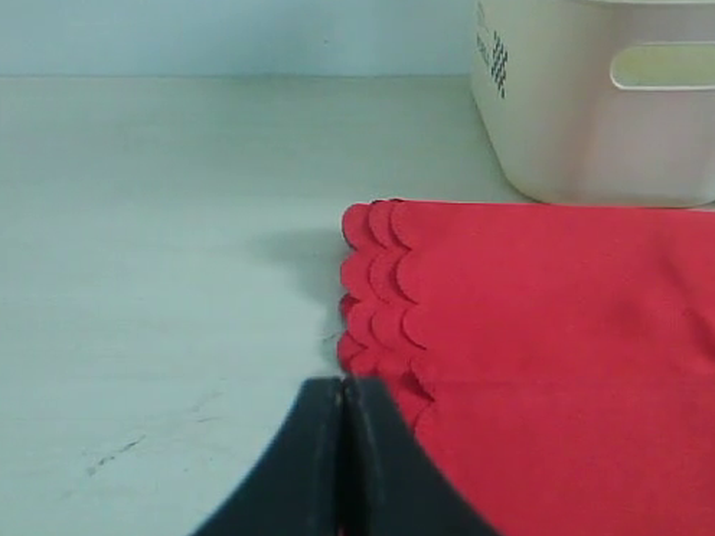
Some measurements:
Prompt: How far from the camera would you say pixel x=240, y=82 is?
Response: Pixel x=240, y=82 sits about 0.648 metres away.

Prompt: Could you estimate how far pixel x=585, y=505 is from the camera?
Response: Somewhere near 0.298 metres.

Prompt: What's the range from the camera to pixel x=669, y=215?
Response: 0.449 metres.

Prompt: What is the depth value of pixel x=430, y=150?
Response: Close to 0.545 metres.

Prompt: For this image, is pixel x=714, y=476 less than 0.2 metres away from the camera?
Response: no

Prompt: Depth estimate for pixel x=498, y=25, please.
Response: That's 0.483 metres.

